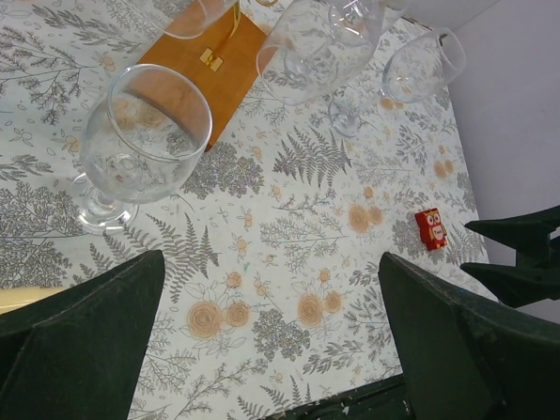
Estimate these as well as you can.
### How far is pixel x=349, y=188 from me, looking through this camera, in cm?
57.9 cm

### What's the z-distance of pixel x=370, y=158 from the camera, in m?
0.629 m

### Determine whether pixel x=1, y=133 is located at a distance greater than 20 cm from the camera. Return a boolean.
true

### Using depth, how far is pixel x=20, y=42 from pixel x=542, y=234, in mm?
629 mm

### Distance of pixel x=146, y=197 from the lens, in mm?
254 mm

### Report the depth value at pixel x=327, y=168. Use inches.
22.2 in

